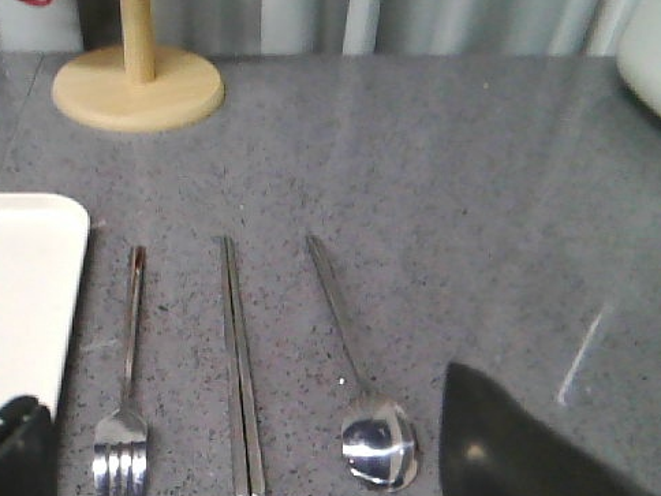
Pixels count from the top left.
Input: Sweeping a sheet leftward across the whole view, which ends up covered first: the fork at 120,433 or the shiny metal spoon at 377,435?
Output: the shiny metal spoon
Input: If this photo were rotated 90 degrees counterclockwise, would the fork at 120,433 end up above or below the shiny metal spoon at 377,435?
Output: below
